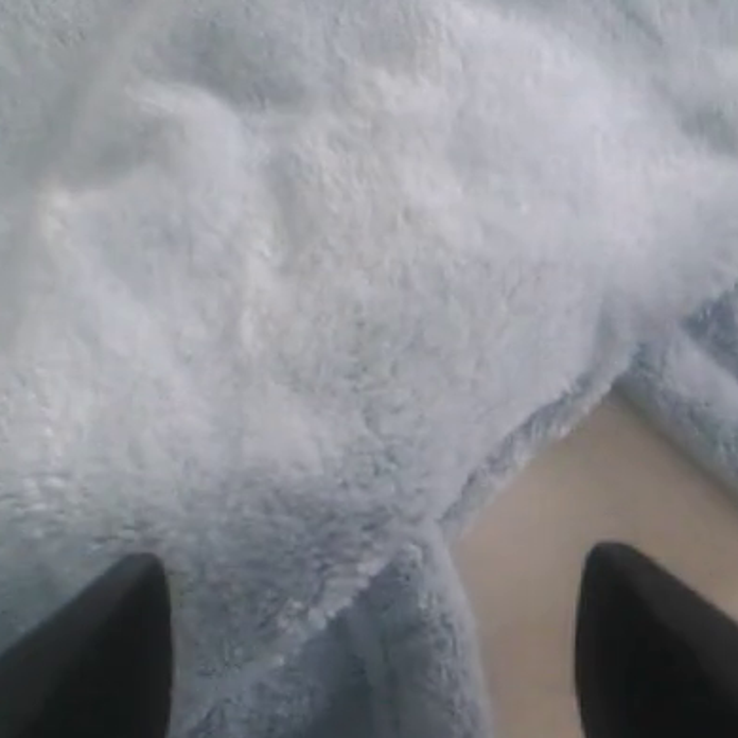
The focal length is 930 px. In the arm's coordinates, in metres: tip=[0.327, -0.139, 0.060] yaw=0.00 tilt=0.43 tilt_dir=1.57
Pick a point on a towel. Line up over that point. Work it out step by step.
Towel: pixel (222, 288)
Going straight down, the gripper lands at: (381, 607)
Offset right in the image ≈ -0.026 m
Offset up in the image ≈ 0.054 m
Image right, in the arm's axes = (cos(yaw), sin(yaw)) = (cos(0.00), sin(0.00)) = (1.000, 0.000)
Image up, in the arm's axes = (-sin(yaw), cos(yaw)) = (0.000, 1.000)
Move = offset right × image right + offset up × image up = -0.026 × (1.000, 0.000) + 0.054 × (0.000, 1.000) = (-0.026, 0.054) m
New position = tip + move = (0.327, -0.139) + (-0.026, 0.054) = (0.301, -0.085) m
Length of the move = √((-0.026)² + 0.054²) = 0.060 m
Lined up to begin with (within 0.02 m)? 0.060 ≥ 0.02, so no
